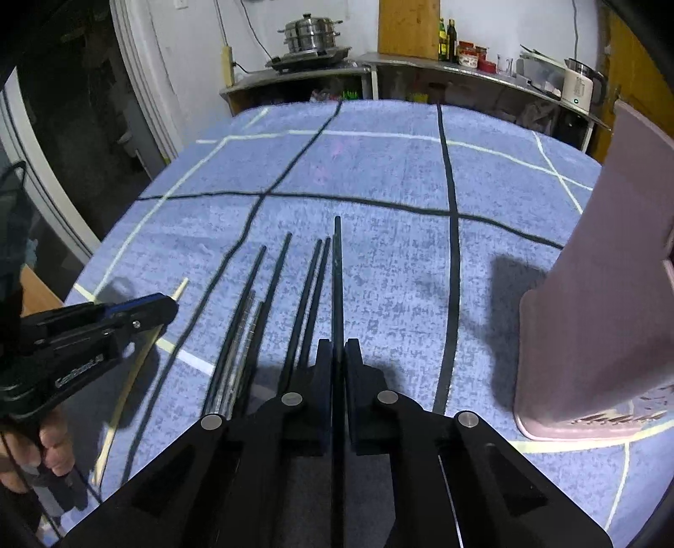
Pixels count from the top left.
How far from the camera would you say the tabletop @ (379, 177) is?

That's 223 mm.

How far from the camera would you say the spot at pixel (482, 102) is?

That's 941 mm.

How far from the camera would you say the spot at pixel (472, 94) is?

That's 923 mm.

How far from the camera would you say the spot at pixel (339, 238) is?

That's 185 mm.

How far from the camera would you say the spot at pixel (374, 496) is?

That's 91 mm.

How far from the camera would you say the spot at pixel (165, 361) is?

That's 144 mm.

